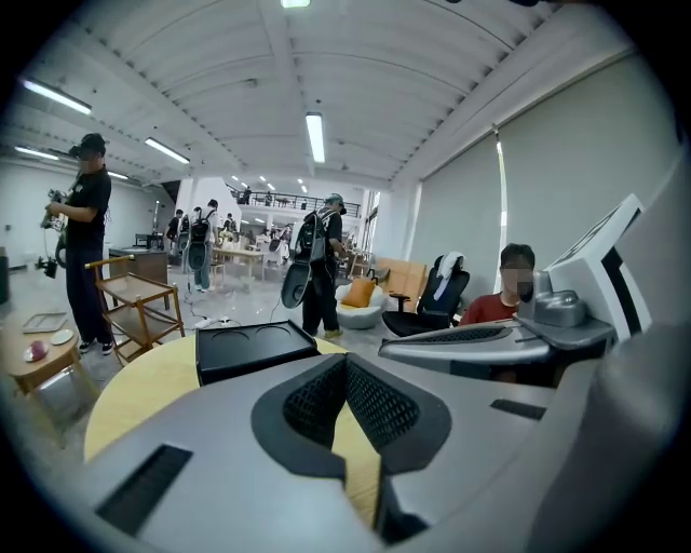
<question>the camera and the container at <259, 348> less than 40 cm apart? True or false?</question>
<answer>True</answer>
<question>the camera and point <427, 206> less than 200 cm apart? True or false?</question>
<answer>False</answer>
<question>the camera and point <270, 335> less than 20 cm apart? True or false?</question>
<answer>False</answer>
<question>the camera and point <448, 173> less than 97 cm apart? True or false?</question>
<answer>False</answer>
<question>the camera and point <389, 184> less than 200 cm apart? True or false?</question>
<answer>False</answer>
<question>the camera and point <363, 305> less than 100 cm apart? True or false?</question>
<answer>False</answer>
